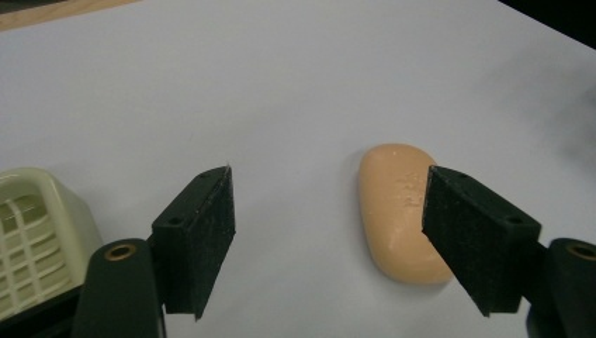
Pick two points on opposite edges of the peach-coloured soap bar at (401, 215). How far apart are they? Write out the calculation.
True size ~ 8.6 cm
Endpoints: (390, 144), (413, 282)
Size in the image = sqrt((413 - 390)**2 + (282 - 144)**2) = 140 px
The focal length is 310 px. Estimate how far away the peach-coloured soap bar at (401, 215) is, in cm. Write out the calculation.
Distance = focal length * true size / size in the image = 310 * 8.6 / 140 = 19.0 cm
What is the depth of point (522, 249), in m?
0.067
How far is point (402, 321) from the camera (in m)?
0.161
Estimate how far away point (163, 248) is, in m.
0.068
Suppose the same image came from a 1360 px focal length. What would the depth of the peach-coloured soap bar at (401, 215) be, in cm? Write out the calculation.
Distance = focal length * true size / size in the image = 1360 * 8.6 / 140 = 83.5 cm
